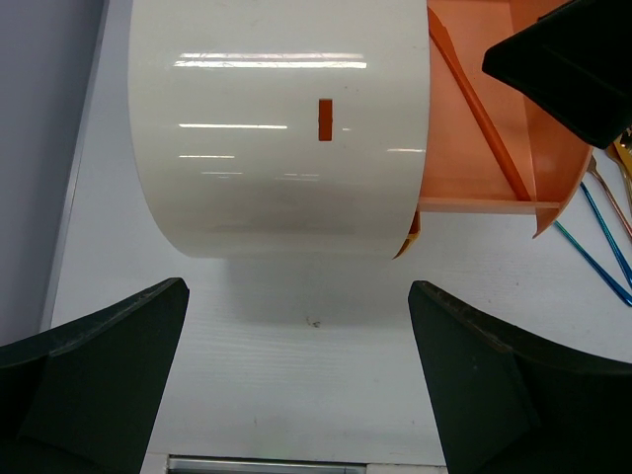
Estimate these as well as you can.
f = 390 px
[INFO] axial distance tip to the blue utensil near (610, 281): 16 cm
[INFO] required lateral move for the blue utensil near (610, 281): Right
